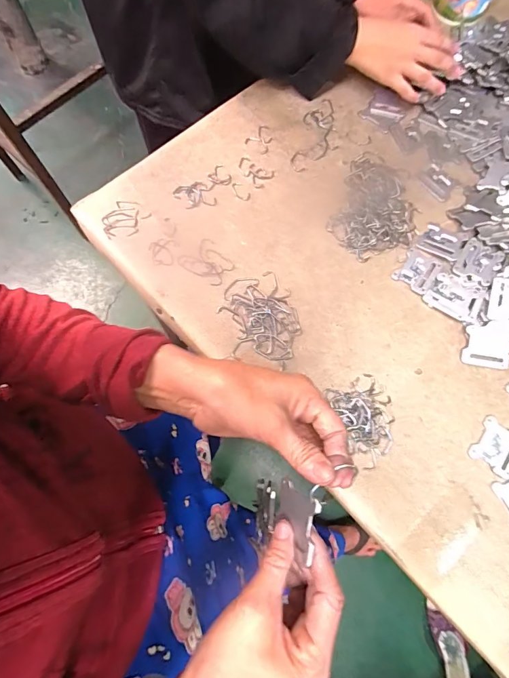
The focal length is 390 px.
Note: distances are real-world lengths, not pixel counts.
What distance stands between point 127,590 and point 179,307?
272mm

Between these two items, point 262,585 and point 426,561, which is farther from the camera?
point 426,561

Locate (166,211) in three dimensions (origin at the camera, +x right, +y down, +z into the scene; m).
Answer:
(-0.111, -0.162, 0.482)

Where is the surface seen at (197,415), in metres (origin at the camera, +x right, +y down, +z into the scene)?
(-0.041, 0.054, 0.282)

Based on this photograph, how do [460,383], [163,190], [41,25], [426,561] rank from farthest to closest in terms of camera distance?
[41,25] → [163,190] → [460,383] → [426,561]

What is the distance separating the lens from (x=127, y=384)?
0.285 m

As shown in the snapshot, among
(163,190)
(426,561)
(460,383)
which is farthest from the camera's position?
(163,190)

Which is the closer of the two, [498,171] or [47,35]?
[498,171]

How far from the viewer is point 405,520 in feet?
1.305

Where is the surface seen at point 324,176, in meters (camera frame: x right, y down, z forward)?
(0.092, -0.215, 0.506)

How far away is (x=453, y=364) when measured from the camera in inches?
17.59

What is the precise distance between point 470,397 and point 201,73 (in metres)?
0.517

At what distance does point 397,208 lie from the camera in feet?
1.606

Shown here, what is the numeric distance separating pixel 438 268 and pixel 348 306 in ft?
0.401

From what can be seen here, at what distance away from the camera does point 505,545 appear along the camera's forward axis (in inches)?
15.61

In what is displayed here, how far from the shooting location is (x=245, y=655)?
0.773 feet

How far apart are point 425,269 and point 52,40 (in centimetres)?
185.0

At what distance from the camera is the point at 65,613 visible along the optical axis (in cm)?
23.1

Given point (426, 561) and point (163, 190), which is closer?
point (426, 561)

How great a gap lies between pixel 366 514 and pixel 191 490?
0.215m

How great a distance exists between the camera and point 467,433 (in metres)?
0.426

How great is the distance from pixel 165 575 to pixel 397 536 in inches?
9.22

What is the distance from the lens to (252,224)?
0.483m
